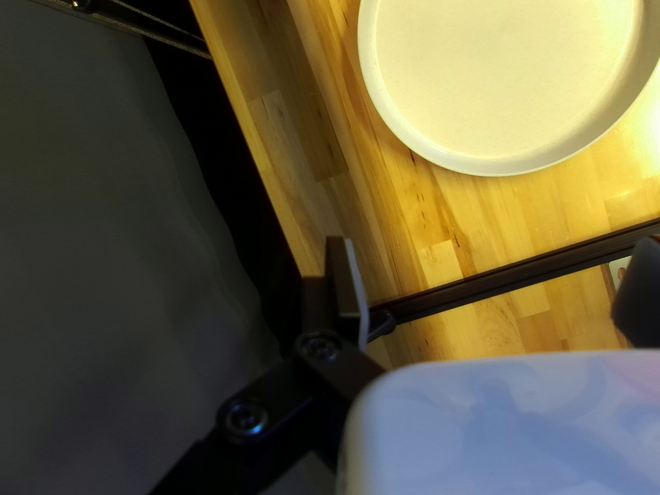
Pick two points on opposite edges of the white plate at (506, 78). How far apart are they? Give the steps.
Physical size ≈ 22.5 cm
Opposite edges: (367, 87), (642, 87)
Size in the image = 642 − 367 = 275 px
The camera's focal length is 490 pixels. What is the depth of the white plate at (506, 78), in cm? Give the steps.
Depth = focal length × physical size ÷ size in the image = 490 × 22.5 ÷ 275 = 40.1 cm
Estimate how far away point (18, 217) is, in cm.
38.4
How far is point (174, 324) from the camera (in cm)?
50.4
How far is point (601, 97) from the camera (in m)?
0.422
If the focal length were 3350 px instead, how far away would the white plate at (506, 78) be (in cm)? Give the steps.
Depth = focal length × physical size ÷ size in the image = 3350 × 22.5 ÷ 275 = 274.1 cm
